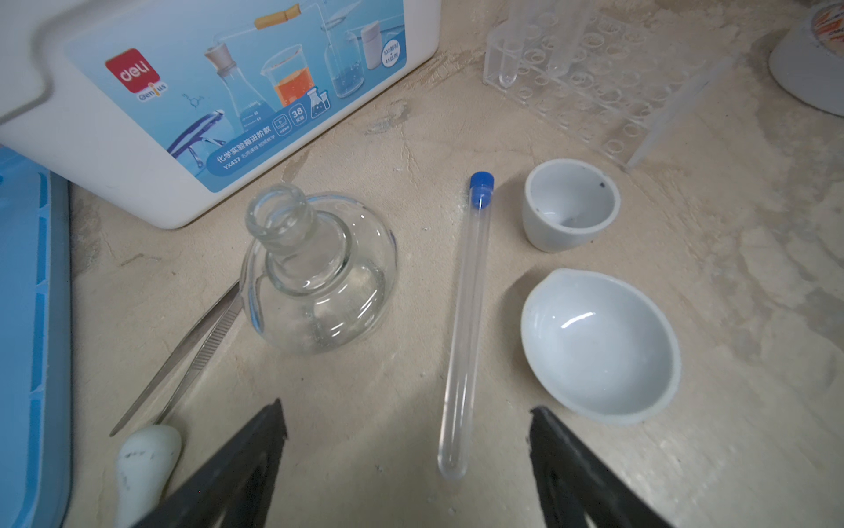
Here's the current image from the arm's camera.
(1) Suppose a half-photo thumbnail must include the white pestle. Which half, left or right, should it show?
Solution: left
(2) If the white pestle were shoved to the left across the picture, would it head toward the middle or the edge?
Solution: the edge
